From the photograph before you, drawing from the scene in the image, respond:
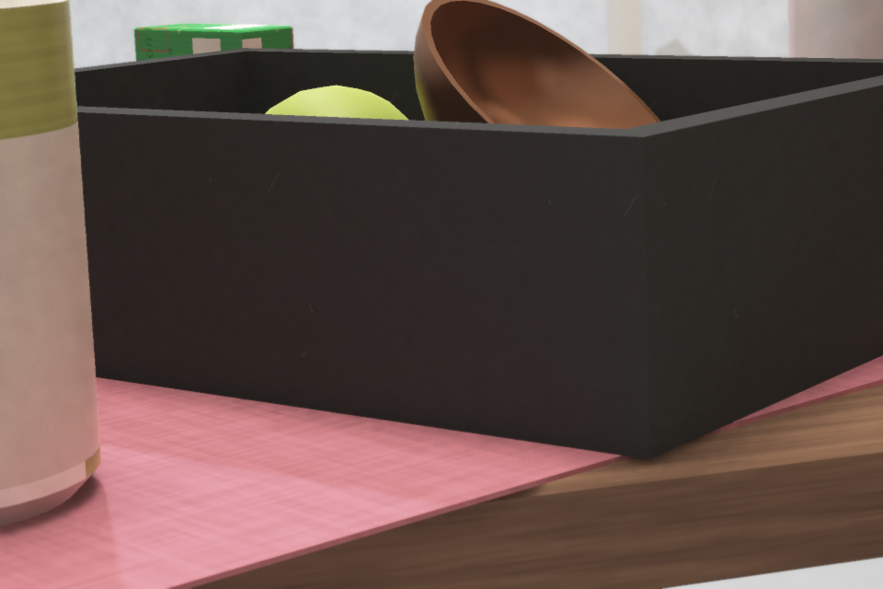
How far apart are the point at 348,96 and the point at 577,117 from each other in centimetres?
7.4

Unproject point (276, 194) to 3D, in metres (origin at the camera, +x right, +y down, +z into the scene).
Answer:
(-0.043, -0.026, 0.547)

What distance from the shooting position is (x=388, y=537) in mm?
469

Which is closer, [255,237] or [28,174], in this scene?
[28,174]

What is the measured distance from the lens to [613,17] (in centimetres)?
378.3

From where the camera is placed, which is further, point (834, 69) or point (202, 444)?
point (834, 69)

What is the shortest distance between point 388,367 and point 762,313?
0.095 m

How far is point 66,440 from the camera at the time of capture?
1.522 feet

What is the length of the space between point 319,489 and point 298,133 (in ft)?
0.343

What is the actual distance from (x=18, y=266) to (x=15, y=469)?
4.3cm

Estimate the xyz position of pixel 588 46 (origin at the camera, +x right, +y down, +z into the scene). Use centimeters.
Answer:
(28.4, -48.0, 411.4)

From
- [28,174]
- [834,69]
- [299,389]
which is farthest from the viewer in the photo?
[834,69]

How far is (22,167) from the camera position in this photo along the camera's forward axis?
44.6 cm

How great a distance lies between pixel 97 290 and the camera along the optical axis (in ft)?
1.948

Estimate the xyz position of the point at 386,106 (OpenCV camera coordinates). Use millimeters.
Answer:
(-18, -61, 693)

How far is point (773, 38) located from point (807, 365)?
3.553m

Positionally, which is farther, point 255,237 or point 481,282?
point 255,237

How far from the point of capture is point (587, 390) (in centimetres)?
49.9

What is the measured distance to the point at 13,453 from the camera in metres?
0.451

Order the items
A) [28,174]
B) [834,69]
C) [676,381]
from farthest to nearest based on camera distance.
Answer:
[834,69] > [676,381] > [28,174]

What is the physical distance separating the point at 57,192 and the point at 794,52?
368 millimetres

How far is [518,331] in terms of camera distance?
50.9 centimetres

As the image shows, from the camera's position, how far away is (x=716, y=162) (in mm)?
506
